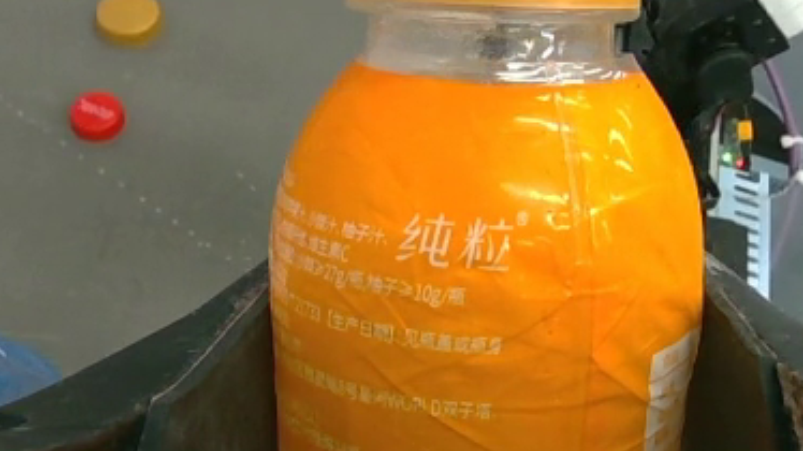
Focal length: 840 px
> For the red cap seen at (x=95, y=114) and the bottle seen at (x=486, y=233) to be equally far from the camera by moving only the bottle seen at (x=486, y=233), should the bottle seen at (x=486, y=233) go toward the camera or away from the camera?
away from the camera
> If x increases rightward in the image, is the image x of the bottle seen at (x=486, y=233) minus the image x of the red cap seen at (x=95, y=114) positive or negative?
positive
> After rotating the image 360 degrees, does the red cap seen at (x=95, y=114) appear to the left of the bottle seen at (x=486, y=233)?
yes
